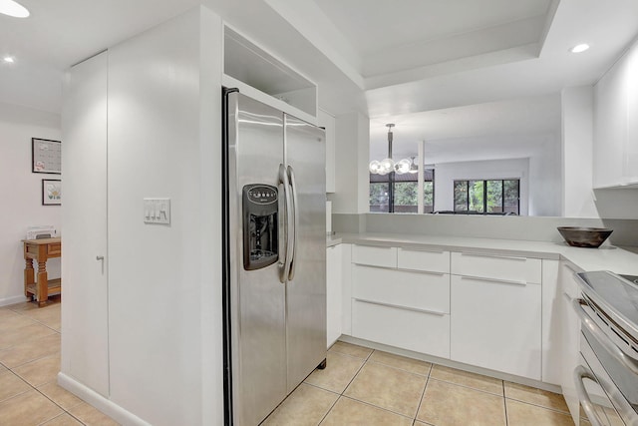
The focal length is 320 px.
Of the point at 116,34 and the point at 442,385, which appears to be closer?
the point at 116,34

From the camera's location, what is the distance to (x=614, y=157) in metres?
1.94

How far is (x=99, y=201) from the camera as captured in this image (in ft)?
5.97

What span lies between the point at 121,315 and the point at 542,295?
2459 millimetres

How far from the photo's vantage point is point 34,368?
2285 millimetres

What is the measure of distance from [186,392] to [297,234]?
3.09 feet

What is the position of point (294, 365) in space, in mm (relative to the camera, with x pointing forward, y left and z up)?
(1910, 146, -911)

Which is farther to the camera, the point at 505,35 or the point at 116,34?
the point at 505,35

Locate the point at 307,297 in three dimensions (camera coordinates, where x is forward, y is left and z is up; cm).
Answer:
(203, 7, -54)

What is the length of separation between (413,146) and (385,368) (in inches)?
196

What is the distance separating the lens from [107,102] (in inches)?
69.1

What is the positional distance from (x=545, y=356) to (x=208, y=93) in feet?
7.97

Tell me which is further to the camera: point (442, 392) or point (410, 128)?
point (410, 128)

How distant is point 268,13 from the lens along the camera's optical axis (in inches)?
59.1

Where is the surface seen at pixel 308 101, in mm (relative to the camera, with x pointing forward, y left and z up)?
(2355, 77, 822)

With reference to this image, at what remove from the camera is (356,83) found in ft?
7.79

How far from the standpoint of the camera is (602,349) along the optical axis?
1.10 m

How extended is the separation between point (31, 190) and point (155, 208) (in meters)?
3.34

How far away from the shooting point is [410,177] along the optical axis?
33.7 feet

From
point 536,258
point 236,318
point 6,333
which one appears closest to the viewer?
point 236,318

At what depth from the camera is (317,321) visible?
7.00 feet

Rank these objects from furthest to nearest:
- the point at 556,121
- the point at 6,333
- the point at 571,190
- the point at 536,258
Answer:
the point at 556,121 → the point at 6,333 → the point at 571,190 → the point at 536,258

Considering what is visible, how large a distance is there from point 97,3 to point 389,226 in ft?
8.72
